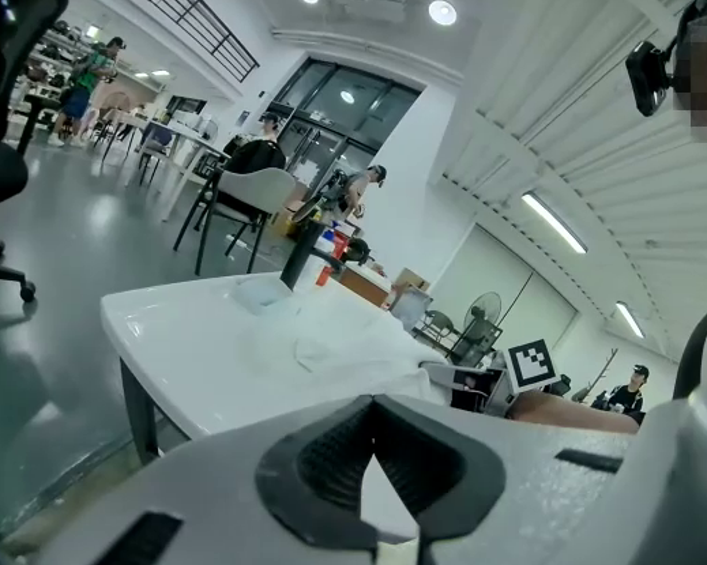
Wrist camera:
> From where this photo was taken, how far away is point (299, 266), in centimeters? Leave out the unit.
47.2
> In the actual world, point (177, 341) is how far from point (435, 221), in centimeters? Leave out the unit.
430.8
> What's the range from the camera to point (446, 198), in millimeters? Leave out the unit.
3781
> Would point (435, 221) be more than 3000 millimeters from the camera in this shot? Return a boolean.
True
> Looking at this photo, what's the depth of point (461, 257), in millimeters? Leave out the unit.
3887
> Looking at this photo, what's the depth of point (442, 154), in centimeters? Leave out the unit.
265.8
